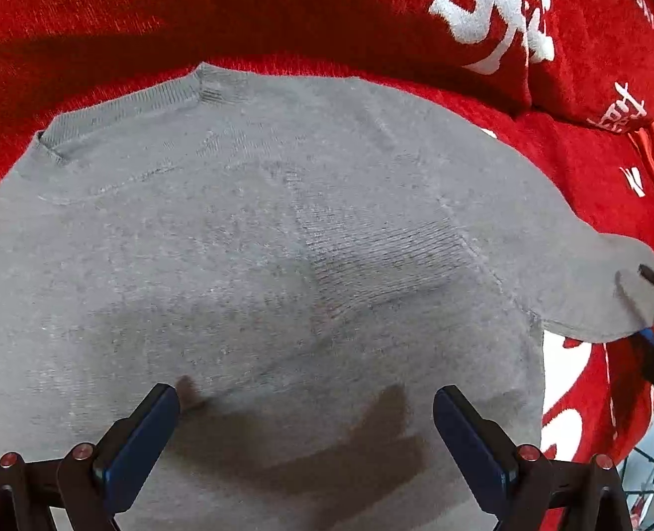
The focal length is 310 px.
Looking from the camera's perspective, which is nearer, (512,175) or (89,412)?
(89,412)

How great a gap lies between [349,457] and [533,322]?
148 millimetres

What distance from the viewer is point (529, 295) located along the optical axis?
0.589 feet

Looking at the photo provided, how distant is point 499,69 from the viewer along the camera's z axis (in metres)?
0.193

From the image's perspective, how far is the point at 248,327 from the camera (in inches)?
5.78

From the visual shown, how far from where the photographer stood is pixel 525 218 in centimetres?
19.9

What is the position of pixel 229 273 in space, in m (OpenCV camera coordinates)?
(-0.050, 0.004, 0.154)

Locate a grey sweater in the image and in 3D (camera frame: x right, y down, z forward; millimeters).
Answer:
[223,257], at (-54, -5, 155)

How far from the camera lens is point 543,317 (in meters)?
0.177

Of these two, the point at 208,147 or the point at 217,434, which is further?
the point at 208,147

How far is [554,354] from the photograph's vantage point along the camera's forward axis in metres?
0.177

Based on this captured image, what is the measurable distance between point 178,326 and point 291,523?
0.393ft

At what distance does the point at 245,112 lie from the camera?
0.602 ft

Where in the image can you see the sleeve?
(601, 287)

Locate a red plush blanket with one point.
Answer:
(54,48)

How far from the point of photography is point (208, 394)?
133 mm

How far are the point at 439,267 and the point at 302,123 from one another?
0.125m

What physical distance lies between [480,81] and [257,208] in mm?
224

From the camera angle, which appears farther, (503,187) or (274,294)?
(503,187)

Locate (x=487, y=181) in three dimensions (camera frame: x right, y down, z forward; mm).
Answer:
(118, -64, 199)
